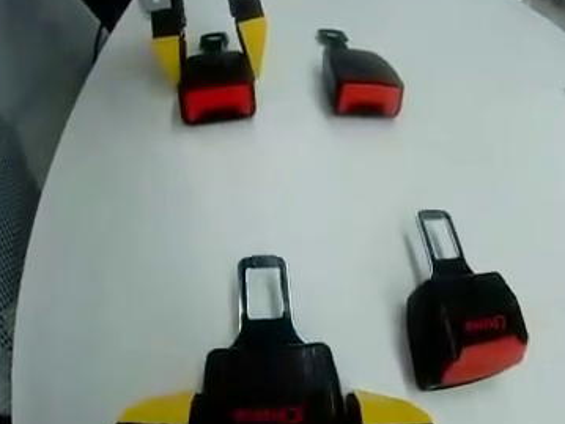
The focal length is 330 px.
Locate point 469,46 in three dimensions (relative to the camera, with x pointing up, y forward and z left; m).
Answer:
(0.250, 0.391, -0.273)

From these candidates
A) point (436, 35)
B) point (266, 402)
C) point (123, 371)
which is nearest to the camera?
point (266, 402)

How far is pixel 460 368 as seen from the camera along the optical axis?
109 mm

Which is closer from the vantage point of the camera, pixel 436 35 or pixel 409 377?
pixel 409 377

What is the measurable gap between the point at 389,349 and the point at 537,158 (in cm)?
23.9

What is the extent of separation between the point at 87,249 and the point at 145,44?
0.277 m

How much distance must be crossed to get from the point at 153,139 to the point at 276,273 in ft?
0.436

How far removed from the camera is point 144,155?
8.11 inches

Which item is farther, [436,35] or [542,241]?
[436,35]

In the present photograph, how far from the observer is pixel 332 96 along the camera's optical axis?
226mm

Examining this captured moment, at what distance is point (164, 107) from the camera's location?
241 millimetres

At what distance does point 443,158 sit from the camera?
0.217m

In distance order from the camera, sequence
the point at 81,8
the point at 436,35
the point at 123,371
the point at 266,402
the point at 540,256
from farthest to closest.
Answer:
the point at 436,35, the point at 81,8, the point at 540,256, the point at 123,371, the point at 266,402

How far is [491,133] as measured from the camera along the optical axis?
248mm

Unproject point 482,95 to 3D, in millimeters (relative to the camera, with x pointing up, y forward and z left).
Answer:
(129, 292, -209)

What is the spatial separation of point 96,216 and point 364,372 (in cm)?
16.5

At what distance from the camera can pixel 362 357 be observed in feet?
0.432

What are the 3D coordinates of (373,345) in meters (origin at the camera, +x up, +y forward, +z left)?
(-0.058, 0.135, -0.041)

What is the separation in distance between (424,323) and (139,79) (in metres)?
0.295

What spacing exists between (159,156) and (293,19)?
0.284 meters

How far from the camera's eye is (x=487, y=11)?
56.0 cm

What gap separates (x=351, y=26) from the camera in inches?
14.67

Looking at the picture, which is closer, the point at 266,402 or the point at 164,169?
the point at 266,402
